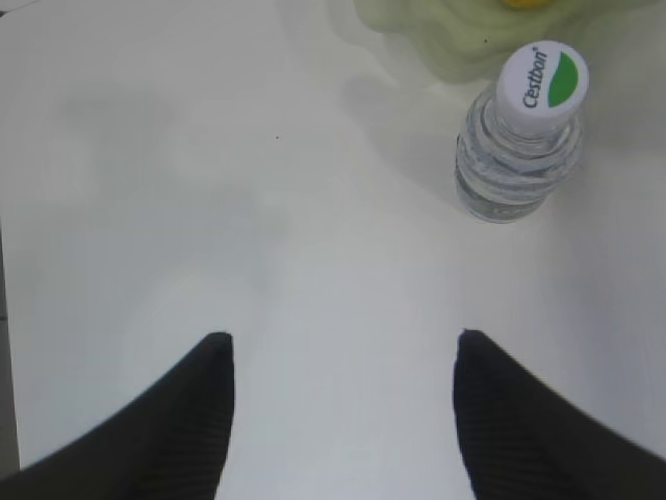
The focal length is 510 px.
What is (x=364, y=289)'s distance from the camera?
1.235 feet

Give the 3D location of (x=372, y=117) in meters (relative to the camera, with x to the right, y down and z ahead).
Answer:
(0.030, -0.089, 0.392)

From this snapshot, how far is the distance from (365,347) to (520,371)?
279mm

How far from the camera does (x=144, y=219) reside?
42.6 centimetres

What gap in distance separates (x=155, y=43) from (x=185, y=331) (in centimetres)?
24.7

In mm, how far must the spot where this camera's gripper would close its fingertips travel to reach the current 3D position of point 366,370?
258

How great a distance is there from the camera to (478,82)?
376 mm

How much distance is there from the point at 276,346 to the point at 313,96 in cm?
19.6

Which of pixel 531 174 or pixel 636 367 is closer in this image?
pixel 531 174

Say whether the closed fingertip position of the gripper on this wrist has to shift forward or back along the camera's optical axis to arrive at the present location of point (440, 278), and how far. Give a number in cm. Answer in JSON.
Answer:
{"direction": "forward", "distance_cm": 24.4}

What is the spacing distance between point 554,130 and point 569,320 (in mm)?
184

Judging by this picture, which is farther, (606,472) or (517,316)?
(517,316)

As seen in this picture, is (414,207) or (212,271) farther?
(212,271)

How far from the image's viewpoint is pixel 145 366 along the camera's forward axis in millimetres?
410

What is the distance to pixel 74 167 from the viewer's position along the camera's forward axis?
44.8cm

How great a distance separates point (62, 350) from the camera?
1.406 ft

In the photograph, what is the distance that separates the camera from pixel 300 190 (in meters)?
0.398

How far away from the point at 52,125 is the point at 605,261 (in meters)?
0.459

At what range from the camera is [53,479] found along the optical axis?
65mm

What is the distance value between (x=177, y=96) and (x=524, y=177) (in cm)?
30.6

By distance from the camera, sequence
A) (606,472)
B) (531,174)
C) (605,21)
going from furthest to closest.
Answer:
(605,21), (531,174), (606,472)

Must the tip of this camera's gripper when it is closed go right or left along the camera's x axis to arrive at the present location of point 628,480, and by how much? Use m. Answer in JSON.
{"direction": "right", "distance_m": 0.035}

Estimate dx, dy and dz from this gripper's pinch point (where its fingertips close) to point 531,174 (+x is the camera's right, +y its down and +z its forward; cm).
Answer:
(9.0, -5.9, 11.9)

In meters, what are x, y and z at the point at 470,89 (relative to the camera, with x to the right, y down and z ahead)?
(0.101, -0.105, 0.377)

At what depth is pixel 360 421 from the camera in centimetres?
36.5

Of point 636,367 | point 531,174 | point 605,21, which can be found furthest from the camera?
point 605,21

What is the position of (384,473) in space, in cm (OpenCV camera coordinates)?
(3.5, 16.6, 35.8)
